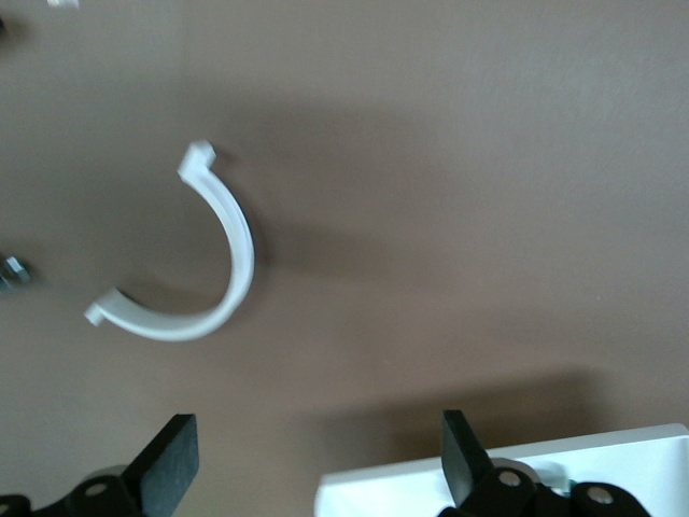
Q1. Which is closer: the point at column 168, row 469, the point at column 379, row 173?
A1. The point at column 168, row 469

Q2. How far does the point at column 126, row 103 lie from the point of view of this shot?
A2. Approximately 308 mm

Q3. Who is nearer to the camera, the point at column 92, row 226 or the point at column 661, row 262?
A3. The point at column 661, row 262

Q4. distance camera the point at column 351, row 44
A4. Approximately 272 mm

Q5. Camera-to-point at column 671, row 276 range?
A5. Approximately 297 mm

